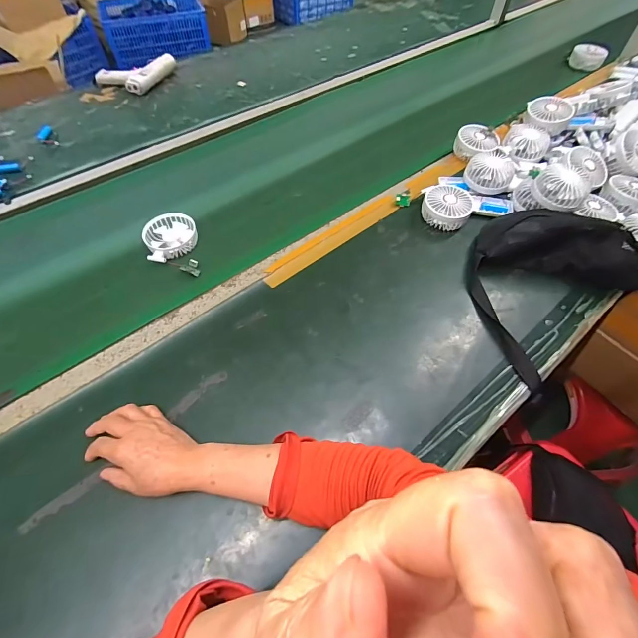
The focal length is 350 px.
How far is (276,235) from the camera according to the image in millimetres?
720

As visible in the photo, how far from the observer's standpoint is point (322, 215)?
72.0 centimetres

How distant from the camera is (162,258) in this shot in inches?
22.99

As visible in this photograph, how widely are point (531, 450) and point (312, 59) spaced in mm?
1147

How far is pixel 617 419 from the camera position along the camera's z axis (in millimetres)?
732

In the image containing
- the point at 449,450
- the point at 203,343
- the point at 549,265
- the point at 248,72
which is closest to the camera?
the point at 449,450

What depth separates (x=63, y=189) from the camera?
2.285 ft

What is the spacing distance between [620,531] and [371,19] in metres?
1.456

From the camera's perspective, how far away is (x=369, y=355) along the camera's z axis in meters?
0.516

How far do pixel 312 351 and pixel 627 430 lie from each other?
0.711 m

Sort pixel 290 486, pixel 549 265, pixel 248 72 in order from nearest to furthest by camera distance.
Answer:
pixel 290 486
pixel 549 265
pixel 248 72

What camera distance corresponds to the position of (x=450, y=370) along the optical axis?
50.1 centimetres

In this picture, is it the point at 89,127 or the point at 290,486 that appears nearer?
the point at 290,486

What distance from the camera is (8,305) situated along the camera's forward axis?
539 millimetres

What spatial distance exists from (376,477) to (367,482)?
0.040 ft

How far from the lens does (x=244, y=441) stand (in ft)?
1.456

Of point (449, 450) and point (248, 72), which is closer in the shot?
point (449, 450)

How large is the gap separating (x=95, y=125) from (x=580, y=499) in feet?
4.078

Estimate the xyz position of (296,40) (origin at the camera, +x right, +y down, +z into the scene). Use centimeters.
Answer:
(-6.9, -85.5, 106.7)

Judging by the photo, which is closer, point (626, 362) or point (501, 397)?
point (501, 397)

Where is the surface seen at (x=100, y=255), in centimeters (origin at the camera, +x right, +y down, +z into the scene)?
(-37.1, -10.9, 59.2)

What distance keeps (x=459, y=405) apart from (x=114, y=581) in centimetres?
45.2

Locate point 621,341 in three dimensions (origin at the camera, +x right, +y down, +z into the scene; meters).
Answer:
(0.567, 0.042, 0.651)
